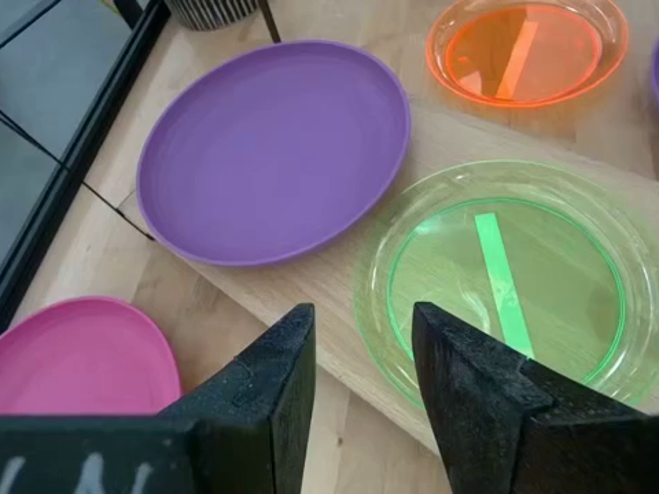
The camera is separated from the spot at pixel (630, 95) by 33.6 cm.
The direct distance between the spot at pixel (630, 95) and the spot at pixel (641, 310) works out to 19.9 cm.
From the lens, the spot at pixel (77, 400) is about 31.3 cm away.
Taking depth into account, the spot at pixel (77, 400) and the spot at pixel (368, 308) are 22.3 cm apart.
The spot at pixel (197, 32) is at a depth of 51.9 cm.
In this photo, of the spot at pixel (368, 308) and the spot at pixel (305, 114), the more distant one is the spot at pixel (305, 114).
